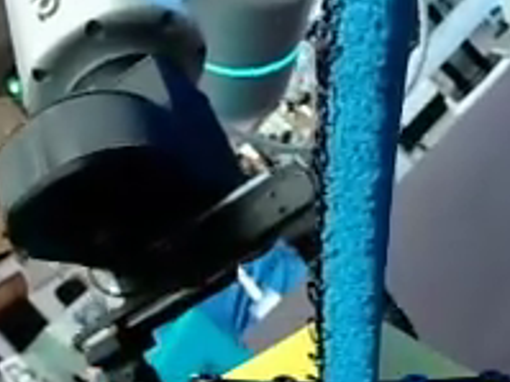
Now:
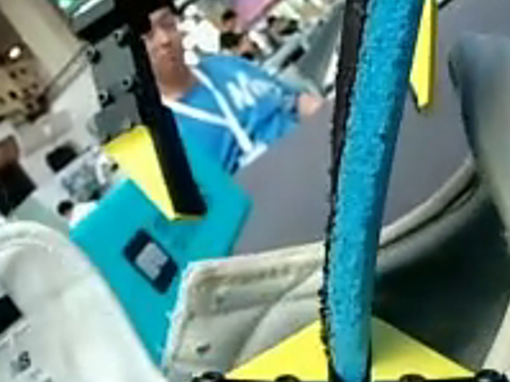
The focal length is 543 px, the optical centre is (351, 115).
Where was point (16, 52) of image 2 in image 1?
hidden
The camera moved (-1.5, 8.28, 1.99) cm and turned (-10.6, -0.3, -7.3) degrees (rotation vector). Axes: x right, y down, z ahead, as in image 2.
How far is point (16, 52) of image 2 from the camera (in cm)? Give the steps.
Same point in image 1: hidden, so can't triangulate
Depth by eye ≈ 642.5 cm
